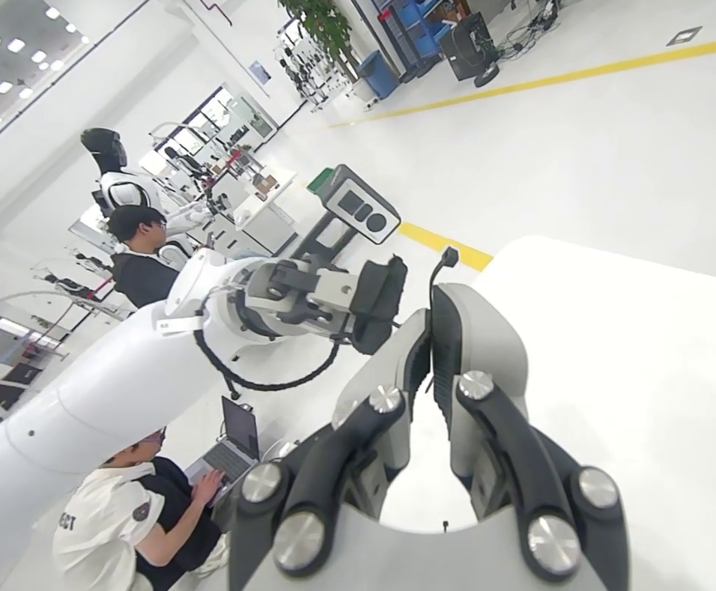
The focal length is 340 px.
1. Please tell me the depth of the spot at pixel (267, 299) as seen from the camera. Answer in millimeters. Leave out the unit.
243
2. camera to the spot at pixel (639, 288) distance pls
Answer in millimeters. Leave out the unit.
332
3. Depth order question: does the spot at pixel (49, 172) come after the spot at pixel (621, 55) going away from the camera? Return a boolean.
True
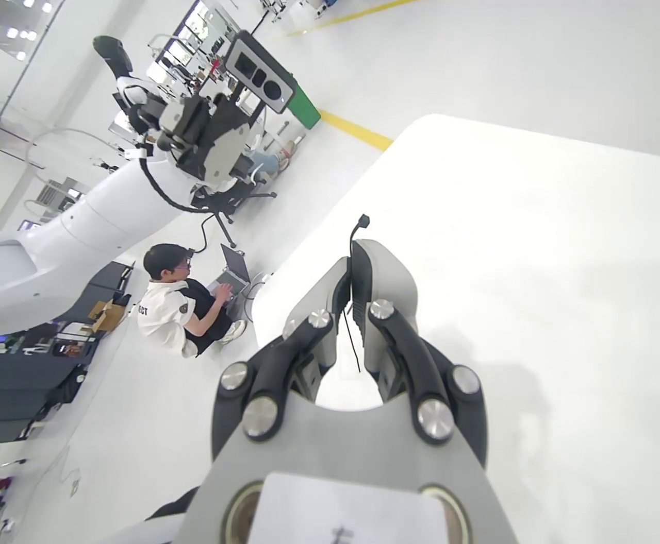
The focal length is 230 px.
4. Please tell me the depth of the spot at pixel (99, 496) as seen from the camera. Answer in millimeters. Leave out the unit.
1829
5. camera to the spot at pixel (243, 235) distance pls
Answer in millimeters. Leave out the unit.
2320
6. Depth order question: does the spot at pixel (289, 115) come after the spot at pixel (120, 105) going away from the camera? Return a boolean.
True
